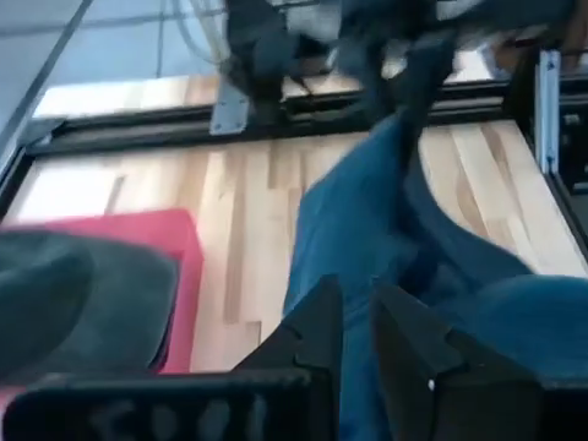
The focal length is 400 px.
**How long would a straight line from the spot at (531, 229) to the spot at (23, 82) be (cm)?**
About 270.7 centimeters

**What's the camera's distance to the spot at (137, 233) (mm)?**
About 454 millimeters

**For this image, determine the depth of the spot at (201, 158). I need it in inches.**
About 22.9 inches

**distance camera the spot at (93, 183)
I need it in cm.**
About 57.5 centimeters

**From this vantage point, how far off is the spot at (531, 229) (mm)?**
About 448 millimeters

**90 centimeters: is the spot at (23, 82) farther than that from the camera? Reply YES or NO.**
YES

